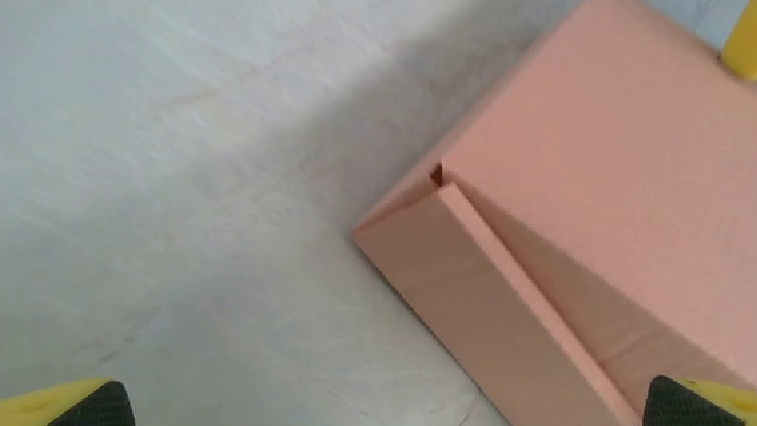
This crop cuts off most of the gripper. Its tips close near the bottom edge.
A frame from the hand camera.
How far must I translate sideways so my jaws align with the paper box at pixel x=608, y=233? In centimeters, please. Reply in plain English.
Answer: To be in line with the paper box at pixel x=608, y=233, the fingertips should slide 5.2 centimeters right.
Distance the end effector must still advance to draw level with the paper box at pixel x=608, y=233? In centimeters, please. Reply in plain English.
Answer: Measured along the approach axis, the fingertips are short of the paper box at pixel x=608, y=233 by 4.0 centimeters.
